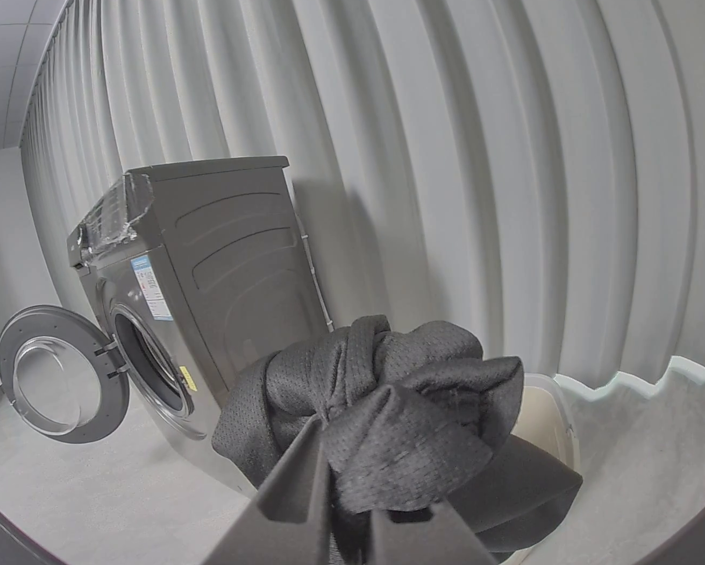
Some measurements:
Does the spot at <368, 342> appear closer to the camera than the spot at <588, 147> in this picture? Return a boolean.
True
the spot at <191, 326> or the spot at <252, 238> nearer to camera
spot at <191, 326>
Which one is less deep in the scene, the spot at <489, 379> or the spot at <138, 126>?
spot at <489, 379>
What depth does the camera see the spot at <97, 350> at? Give it in cm. Digits only.
60.1
Tell me how far it is between the spot at <588, 147> and the spot at <368, 342>. Give it in cm. Digits only.
75.3
